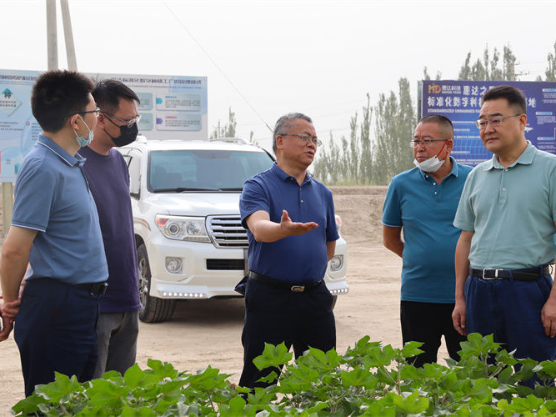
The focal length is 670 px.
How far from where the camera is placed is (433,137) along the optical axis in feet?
14.4

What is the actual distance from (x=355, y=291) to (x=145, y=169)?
4.65 m

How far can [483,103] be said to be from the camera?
12.4ft

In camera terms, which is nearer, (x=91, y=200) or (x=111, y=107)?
(x=91, y=200)

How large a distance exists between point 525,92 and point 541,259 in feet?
57.9

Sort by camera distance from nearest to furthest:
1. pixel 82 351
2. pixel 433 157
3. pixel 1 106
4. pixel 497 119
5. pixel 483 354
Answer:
1. pixel 483 354
2. pixel 82 351
3. pixel 497 119
4. pixel 433 157
5. pixel 1 106

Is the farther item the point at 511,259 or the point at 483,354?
the point at 511,259

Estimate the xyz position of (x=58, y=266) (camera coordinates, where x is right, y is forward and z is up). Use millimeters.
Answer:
(-947, 2905, -250)

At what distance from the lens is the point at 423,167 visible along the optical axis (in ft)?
14.2

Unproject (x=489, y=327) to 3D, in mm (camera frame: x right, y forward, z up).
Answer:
(1111, 3510, -623)

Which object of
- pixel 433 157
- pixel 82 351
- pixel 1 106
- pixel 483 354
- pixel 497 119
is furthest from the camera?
pixel 1 106

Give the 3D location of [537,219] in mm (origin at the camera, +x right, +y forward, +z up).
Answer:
(1332, 3436, -58)

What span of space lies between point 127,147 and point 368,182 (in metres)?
29.0

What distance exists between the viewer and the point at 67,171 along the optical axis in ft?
9.84

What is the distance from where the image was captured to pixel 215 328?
8013mm

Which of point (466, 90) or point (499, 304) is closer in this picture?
point (499, 304)

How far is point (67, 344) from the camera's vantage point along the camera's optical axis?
293cm

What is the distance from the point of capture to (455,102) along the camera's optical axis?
1961 centimetres

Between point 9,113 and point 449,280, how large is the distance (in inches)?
638

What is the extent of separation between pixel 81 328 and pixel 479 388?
1.82 metres

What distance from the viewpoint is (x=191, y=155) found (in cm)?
875

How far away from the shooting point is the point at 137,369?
174 centimetres

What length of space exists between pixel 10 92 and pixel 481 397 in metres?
18.2
